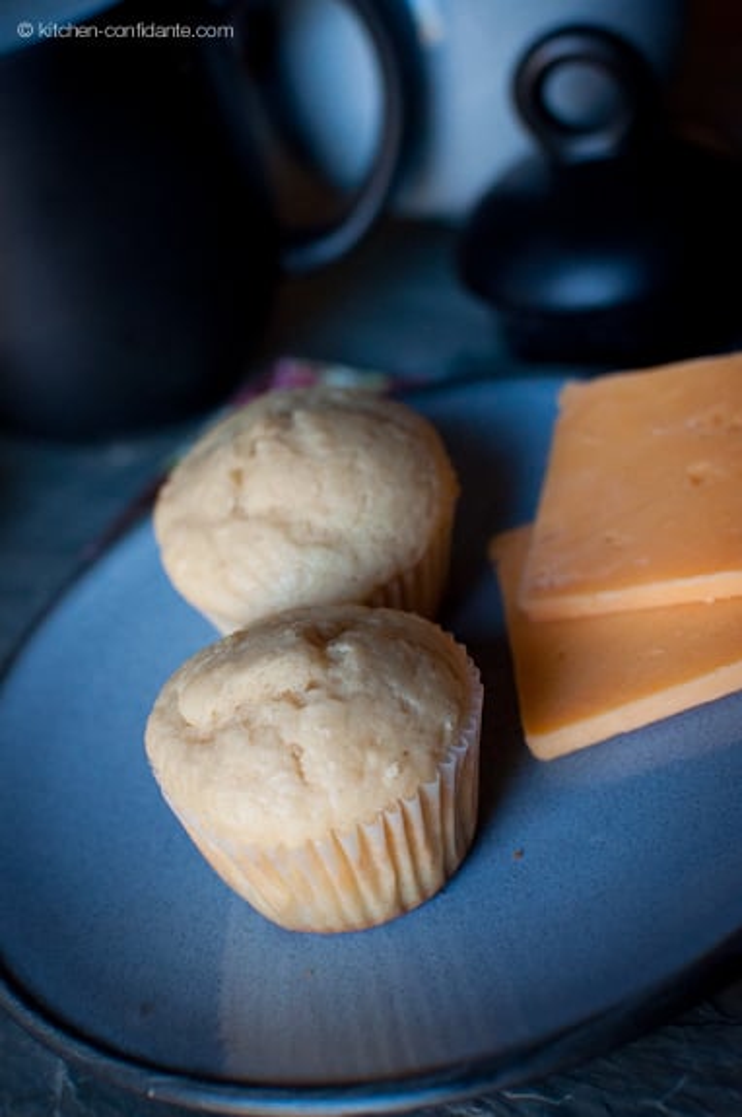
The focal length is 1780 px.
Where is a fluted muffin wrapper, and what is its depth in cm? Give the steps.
Location: (362, 851)
Opposite edges: (245, 898), (474, 805)
Size in pixels = sqrt((474 - 245)^2 + (898 - 805)^2) = 247 px
Actual size ≈ 4.9 cm
Depth = focal length * actual size / size in pixels = 1780 * 4.9 / 247 = 35.3 cm
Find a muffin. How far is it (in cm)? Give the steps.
Location: (325, 760)
Opposite edges: (154, 710), (476, 807)
Size in pixels = sqrt((476 - 154)^2 + (807 - 710)^2) = 336 px
Actual size ≈ 6.6 cm
Depth = focal length * actual size / size in pixels = 1780 * 6.6 / 336 = 35.0 cm
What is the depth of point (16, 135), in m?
0.46
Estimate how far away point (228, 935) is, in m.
0.37
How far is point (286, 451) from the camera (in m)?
0.41
